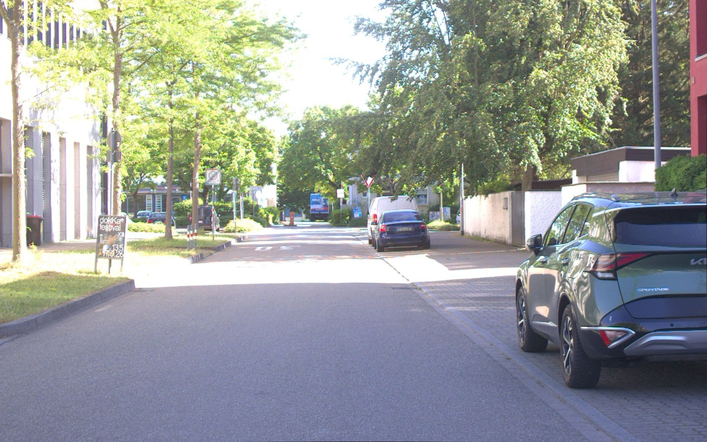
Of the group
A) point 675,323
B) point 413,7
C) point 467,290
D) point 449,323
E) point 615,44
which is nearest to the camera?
point 675,323

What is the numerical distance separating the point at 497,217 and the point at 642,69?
8143 mm

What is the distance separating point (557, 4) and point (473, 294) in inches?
712

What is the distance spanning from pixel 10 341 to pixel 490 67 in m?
29.2

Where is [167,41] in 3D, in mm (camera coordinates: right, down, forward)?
(-5561, -5280, 38279)

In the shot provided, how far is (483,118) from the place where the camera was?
3835 centimetres

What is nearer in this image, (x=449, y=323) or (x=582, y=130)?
(x=449, y=323)

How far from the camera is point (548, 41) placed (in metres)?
39.7

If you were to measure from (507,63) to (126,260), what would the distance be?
17.4 m

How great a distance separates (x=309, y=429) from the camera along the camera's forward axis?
28.3 ft

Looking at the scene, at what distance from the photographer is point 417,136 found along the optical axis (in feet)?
138

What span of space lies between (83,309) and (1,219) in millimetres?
21950

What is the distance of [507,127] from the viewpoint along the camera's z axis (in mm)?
39908

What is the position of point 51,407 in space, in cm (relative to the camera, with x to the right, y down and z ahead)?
(-227, 144, 954)

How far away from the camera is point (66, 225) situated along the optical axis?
4917 centimetres

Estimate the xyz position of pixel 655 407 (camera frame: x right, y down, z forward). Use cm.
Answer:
(234, 146, 970)

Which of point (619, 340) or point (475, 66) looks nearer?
point (619, 340)

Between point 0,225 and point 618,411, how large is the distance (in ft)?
106

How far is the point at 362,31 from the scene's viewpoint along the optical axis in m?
40.8

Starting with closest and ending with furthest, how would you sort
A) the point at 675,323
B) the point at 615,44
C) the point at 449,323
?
the point at 675,323, the point at 449,323, the point at 615,44

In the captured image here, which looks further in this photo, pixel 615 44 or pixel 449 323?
pixel 615 44

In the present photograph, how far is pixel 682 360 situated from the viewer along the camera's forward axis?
9996mm

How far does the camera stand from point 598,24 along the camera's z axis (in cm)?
3914
